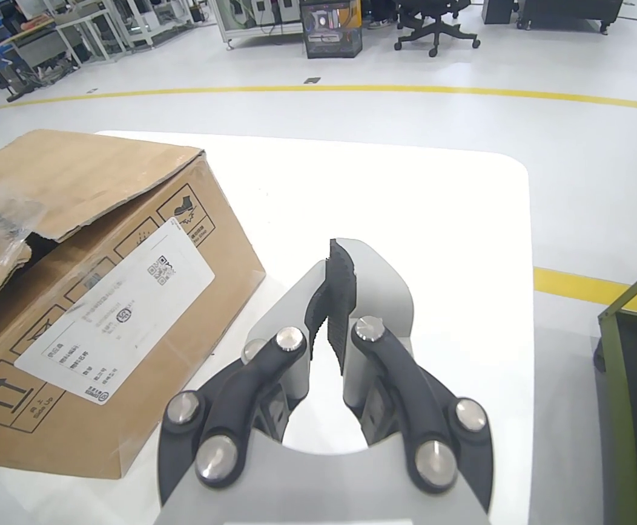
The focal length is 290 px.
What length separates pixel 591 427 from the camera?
0.65m

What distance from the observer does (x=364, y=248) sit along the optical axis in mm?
114

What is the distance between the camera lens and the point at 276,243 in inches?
15.05

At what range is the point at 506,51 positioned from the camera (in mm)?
2113

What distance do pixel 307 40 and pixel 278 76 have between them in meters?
0.47

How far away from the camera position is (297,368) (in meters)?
0.08

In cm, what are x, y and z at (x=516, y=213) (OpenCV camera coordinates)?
(24.4, -6.1, 33.9)

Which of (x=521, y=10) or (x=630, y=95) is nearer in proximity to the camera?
(x=630, y=95)

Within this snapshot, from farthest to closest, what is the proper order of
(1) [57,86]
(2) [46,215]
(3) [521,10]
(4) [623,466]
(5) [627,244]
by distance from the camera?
(1) [57,86] > (3) [521,10] > (5) [627,244] > (4) [623,466] > (2) [46,215]

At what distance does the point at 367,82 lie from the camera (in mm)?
2100

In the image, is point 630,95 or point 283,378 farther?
point 630,95

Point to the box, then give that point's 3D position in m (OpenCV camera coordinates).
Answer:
(108,294), at (-0.142, 0.022, 0.201)

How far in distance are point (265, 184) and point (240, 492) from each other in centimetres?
45.0

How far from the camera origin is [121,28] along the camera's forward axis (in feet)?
12.47

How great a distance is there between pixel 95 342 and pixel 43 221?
8.6 cm

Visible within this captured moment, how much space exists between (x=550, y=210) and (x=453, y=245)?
3.729 feet

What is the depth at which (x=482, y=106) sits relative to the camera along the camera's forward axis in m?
1.67

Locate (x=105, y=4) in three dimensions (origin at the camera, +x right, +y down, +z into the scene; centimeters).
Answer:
(-282.7, -339.4, 363.0)
